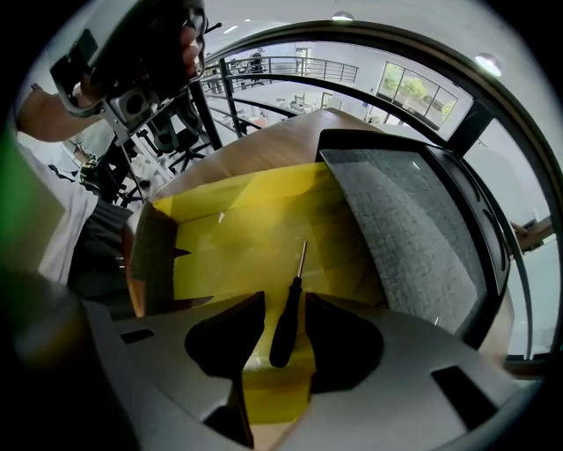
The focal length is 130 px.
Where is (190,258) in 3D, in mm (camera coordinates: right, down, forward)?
(-105, 35, 132)

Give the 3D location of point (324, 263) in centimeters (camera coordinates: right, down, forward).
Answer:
(4.0, 3.5, 12.3)

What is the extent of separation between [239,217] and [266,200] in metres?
0.04

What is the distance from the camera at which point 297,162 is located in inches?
7.98

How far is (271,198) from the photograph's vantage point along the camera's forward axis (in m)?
0.15

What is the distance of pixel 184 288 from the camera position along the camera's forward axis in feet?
0.39

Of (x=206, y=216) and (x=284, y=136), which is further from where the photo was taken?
(x=284, y=136)

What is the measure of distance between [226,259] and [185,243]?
62 mm

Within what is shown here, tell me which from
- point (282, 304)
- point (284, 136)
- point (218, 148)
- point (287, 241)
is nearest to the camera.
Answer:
point (282, 304)

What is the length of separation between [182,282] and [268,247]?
106 millimetres

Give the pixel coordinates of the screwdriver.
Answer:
(288,320)

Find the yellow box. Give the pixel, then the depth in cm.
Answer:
(230, 225), 14.6 cm

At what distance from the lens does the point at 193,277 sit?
0.12 m

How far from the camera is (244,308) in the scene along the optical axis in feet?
0.24

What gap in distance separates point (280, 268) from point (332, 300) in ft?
0.19

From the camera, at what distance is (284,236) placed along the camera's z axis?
13.7 cm

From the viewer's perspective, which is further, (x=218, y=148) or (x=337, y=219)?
(x=218, y=148)

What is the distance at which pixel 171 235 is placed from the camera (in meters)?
0.13

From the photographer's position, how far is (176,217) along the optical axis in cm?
13.7
